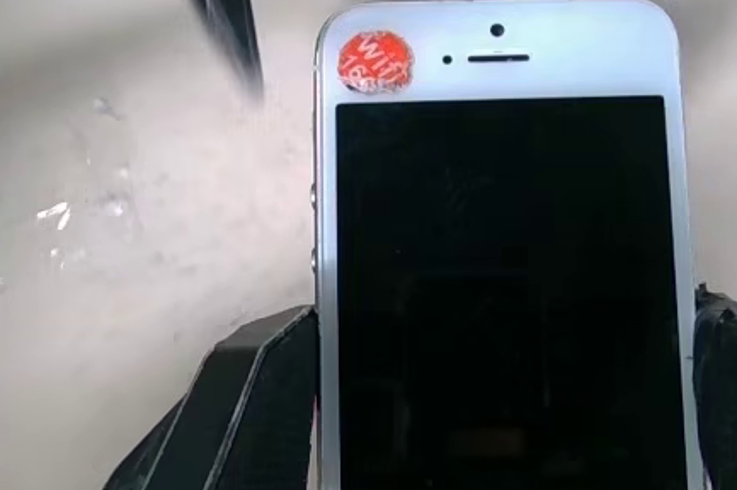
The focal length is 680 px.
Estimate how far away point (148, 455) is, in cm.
6.5
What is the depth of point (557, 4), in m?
0.106
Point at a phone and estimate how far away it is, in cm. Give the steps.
Pixel: (499, 375)
Edge pixels: (321, 345), (693, 336)
Apparent size = sqrt((693 - 321)^2 + (345 - 336)^2) = 372 px
Physical size ≈ 5.3 cm
Depth = focal length * physical size / apparent size = 680 * 5.3 / 372 = 9.7 cm
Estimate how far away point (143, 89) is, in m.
0.197
